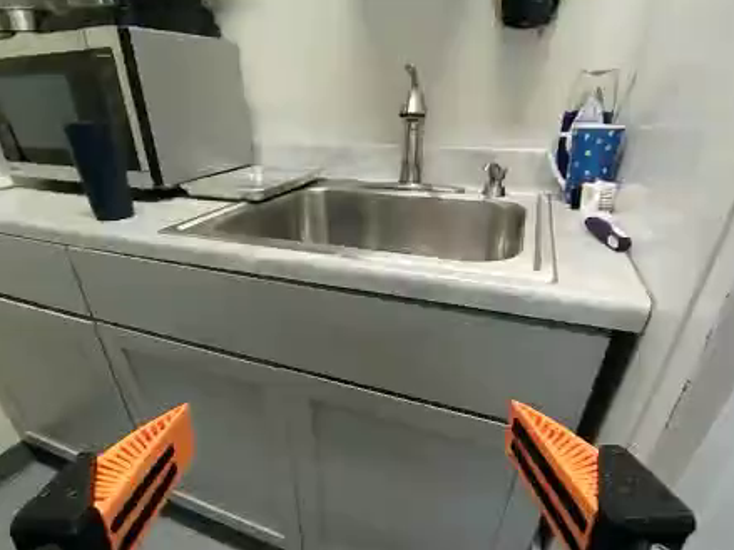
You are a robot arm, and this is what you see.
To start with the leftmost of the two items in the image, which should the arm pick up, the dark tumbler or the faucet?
the dark tumbler
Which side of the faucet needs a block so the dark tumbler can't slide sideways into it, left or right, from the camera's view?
left
